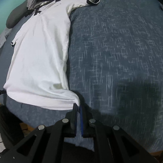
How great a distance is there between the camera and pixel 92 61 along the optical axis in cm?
13.6

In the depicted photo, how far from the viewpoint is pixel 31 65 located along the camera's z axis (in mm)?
208

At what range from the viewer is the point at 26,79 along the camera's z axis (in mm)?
205

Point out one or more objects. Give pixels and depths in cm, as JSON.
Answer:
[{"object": "white T-shirt", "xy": [38, 60], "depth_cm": 19.7}]

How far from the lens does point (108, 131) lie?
61mm

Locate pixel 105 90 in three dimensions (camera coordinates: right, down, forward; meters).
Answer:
(0.038, 0.014, 0.119)

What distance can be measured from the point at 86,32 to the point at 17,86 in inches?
11.93

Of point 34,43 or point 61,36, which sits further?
point 34,43

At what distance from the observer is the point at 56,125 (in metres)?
0.063

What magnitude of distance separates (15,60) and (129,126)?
1.692 feet

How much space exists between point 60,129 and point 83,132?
0.88 inches

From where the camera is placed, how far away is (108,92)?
0.116m

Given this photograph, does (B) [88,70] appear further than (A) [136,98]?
Yes

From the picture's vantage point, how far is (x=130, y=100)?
0.100m

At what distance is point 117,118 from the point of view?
0.333ft

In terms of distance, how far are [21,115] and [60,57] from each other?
257 mm

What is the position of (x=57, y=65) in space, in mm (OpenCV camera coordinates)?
(-52, -37, 164)

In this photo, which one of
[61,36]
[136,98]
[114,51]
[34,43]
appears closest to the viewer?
[136,98]
